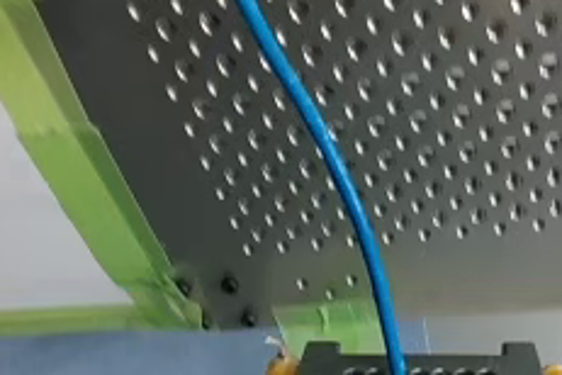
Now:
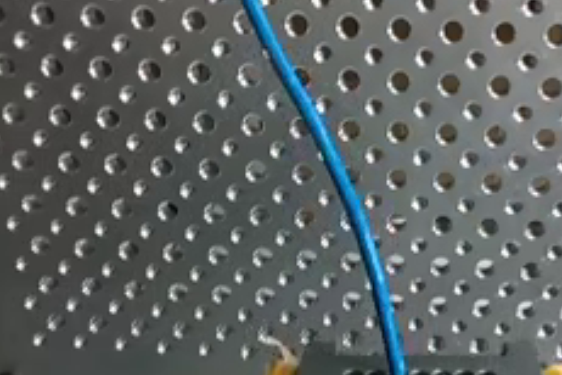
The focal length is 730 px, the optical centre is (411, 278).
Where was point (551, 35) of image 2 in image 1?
out of view
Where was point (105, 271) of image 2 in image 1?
[291, 187]
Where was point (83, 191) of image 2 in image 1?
[260, 124]
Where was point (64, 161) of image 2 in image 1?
[237, 101]
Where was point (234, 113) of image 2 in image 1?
[384, 31]
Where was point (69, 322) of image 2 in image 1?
[269, 232]
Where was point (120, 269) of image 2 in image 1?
[304, 183]
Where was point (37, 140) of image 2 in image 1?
[210, 86]
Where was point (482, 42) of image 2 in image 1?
out of view
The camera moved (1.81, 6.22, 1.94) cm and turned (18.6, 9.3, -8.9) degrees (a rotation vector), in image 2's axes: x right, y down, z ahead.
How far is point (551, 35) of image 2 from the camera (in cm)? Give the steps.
Match in image 1: out of view, so can't triangulate
Estimated depth ≈ 28.2 cm
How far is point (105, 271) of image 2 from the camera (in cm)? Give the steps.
Match in image 1: (291, 187)
Lens distortion: small
With the camera's turn undone = (291, 187) rotated by (-18.6, -9.3, 8.9) degrees = (160, 399)
Shift in y = 399 - 271 = 128 px
Pixels from centre = 399 - 278 = 121 px
Depth = (focal length · move down - pixels from centre · move ahead) / shift = (730 · 6.22 - 121 · 1.94) / 128 = (4540.6 - 234.74) / 128 = 4305.86 / 128 = 33.6 cm
